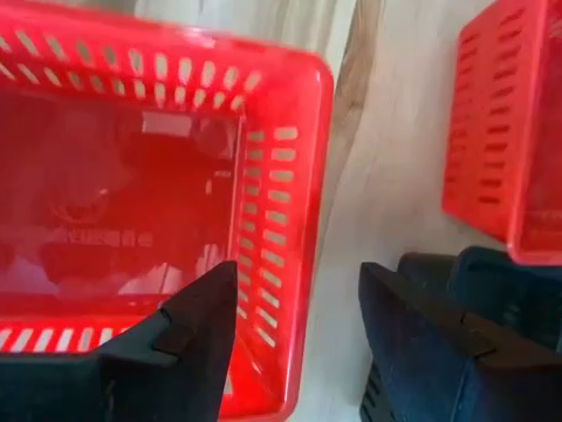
Could you estimate how far the spot at pixel (52, 205) is from the camera?
=> Roughly 142 mm.
Pick the farther one: the spot at pixel (244, 49) or the spot at pixel (137, 224).
=> The spot at pixel (137, 224).
quick q: the spot at pixel (499, 133) farther from cam than the spot at pixel (440, 219)? (yes/no)
=> No.
Say whether the spot at pixel (150, 326) sits closer to the lens than the spot at pixel (321, 265) does. (yes/no)
=> Yes.
Measure the spot at pixel (321, 265) to the spot at pixel (150, 326), straight line.
=> Roughly 123 mm.
